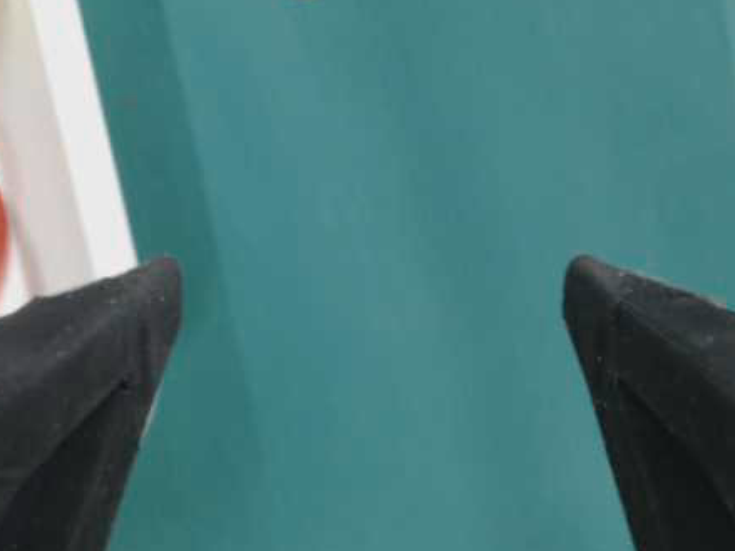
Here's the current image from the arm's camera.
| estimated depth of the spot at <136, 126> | 279 mm. |
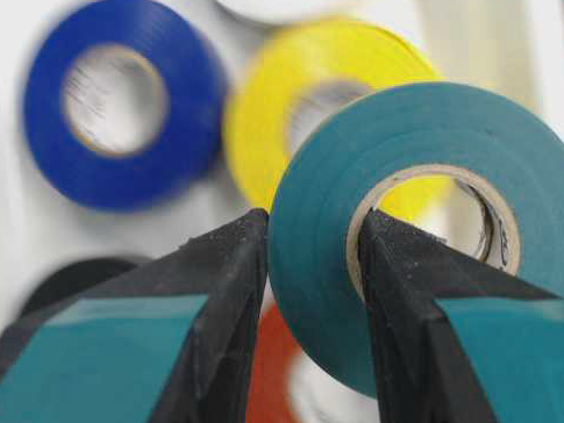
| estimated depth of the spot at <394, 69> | 231 mm. |
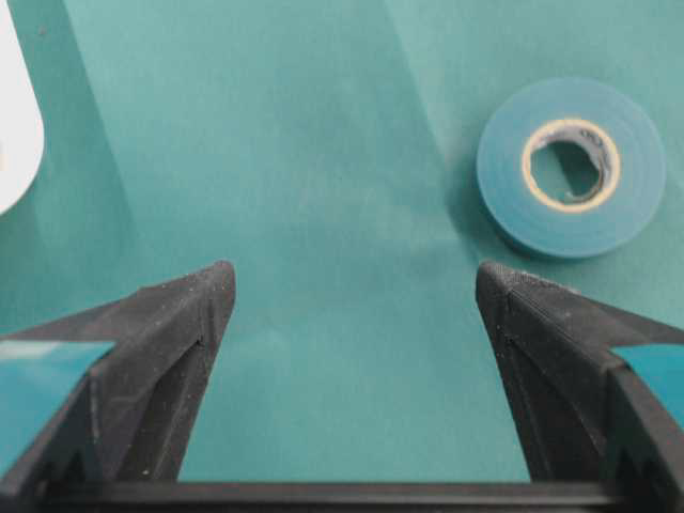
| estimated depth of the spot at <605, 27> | 288 mm. |
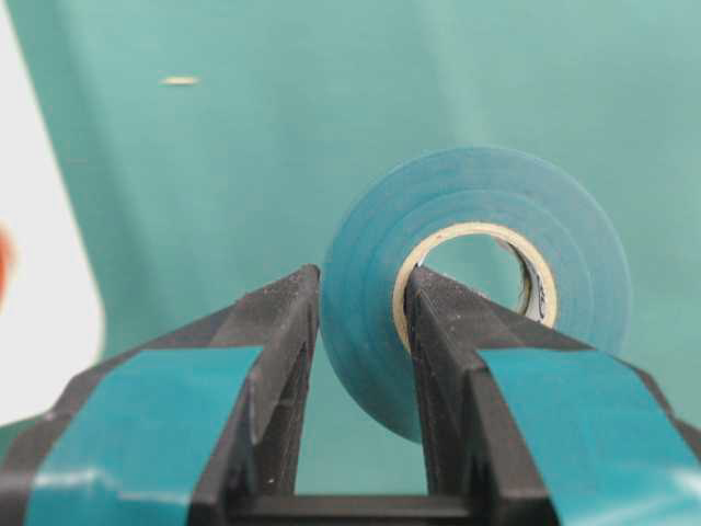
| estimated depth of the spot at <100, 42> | 292 mm. |
